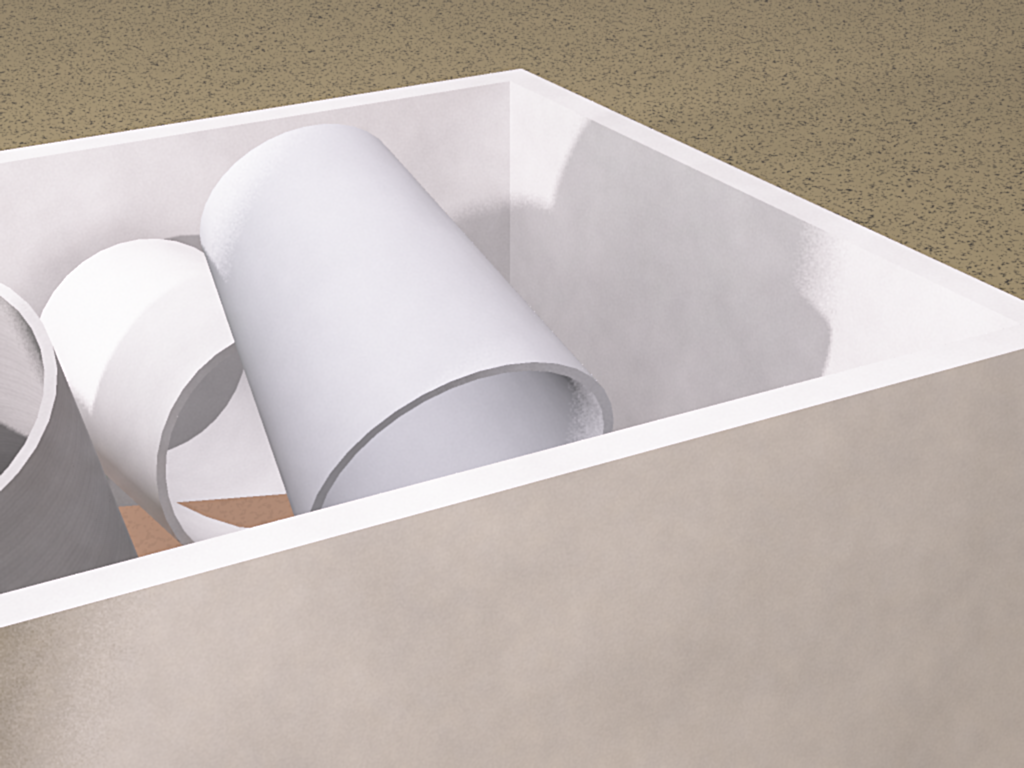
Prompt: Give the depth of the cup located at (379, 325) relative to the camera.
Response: 49.3 cm, roughly.

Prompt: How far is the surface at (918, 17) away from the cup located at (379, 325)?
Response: Close to 132.7 cm.

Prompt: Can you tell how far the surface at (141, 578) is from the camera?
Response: The surface at (141, 578) sits about 40.6 cm away.

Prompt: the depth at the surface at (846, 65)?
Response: Its depth is about 158.0 cm.

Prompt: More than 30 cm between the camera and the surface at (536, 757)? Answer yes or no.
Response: Yes

